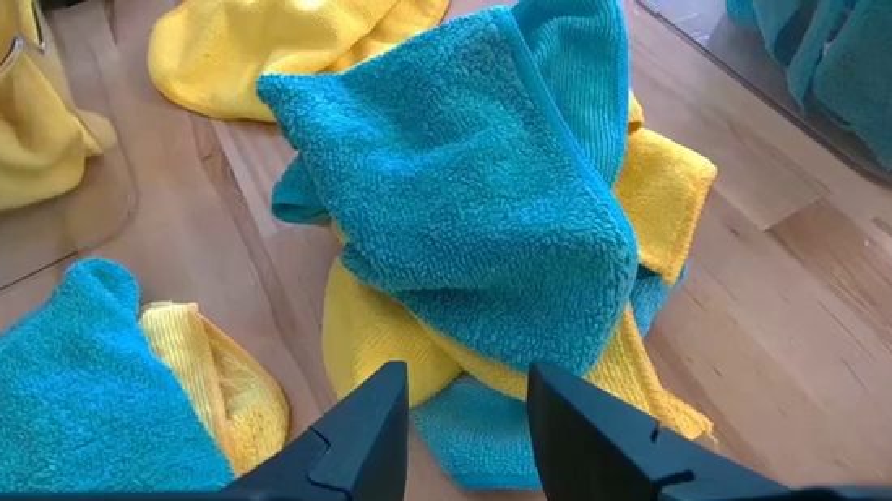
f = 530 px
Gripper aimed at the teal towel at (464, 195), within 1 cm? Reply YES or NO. NO.
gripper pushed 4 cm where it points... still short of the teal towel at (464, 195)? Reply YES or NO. YES.
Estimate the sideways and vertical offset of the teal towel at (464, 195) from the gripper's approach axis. Right by 0.4 cm, up by 2.3 cm.
